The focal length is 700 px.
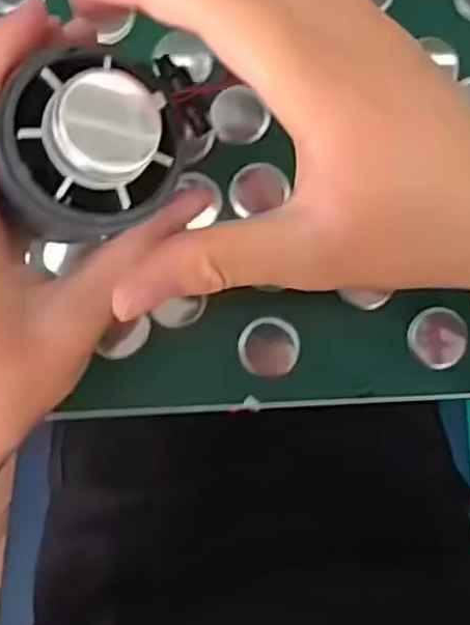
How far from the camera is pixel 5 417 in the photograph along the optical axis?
0.757 ft

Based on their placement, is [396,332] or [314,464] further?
[314,464]

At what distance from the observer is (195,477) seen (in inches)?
20.65

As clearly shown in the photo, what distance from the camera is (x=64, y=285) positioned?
0.220 m

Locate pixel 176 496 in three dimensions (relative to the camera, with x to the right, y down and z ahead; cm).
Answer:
(-4.2, 13.2, 52.1)

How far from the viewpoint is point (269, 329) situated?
372mm

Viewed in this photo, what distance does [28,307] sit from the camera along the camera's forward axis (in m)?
0.217

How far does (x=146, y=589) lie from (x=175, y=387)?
0.674 feet

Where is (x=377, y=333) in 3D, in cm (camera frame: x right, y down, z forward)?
(7.6, 1.1, 37.8)

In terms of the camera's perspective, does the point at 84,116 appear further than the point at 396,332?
No

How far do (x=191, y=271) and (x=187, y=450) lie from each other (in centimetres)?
34.7

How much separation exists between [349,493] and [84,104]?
0.388 meters

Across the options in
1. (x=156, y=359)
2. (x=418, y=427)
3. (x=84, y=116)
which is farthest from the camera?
(x=418, y=427)

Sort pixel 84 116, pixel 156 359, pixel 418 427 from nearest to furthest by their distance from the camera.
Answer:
pixel 84 116 → pixel 156 359 → pixel 418 427

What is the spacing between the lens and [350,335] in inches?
14.84

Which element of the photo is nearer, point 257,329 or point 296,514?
point 257,329

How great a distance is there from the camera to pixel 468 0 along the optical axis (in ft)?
1.210

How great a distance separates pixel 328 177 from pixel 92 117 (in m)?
0.068

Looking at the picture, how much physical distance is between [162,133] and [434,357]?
9.10 inches

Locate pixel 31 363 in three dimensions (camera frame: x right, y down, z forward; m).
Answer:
(-0.064, 0.016, 0.224)

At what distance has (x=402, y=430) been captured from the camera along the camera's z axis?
495mm

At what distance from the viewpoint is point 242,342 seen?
14.64 inches

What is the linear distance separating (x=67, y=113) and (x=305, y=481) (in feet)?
1.267
